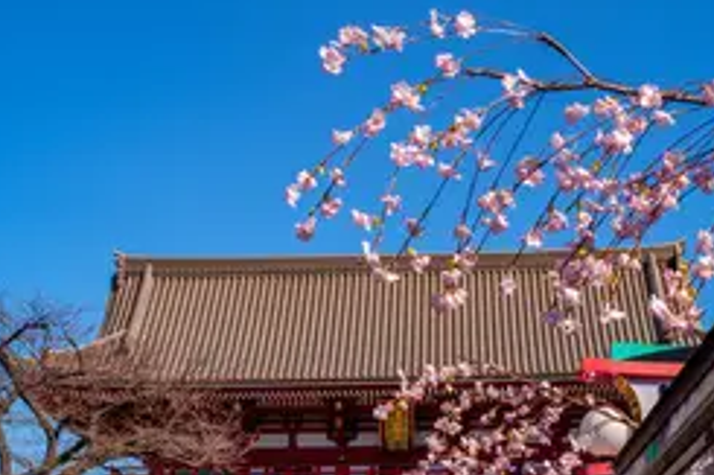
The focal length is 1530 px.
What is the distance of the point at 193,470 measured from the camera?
33.4 metres

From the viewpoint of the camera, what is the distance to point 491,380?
34.0m

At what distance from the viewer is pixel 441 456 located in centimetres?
3251

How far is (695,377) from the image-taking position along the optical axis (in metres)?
6.87

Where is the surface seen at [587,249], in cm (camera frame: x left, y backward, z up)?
(-116, -771, -6)

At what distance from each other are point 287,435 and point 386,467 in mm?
2575

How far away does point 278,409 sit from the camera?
34717mm

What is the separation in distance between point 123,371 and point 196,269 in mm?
12785

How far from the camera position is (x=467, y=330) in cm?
3773

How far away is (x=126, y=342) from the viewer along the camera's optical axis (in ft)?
116

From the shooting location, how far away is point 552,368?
34.8m

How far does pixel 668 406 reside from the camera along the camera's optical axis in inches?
305

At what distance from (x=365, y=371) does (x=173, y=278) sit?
8560 millimetres

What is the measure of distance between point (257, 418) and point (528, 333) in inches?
279

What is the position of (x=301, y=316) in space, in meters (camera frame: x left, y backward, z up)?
(1.41, -38.86, -2.01)

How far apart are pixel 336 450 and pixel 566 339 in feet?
20.2

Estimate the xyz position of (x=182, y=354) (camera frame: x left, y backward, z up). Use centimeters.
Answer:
(421, -3675, -281)

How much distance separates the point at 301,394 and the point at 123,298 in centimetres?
834
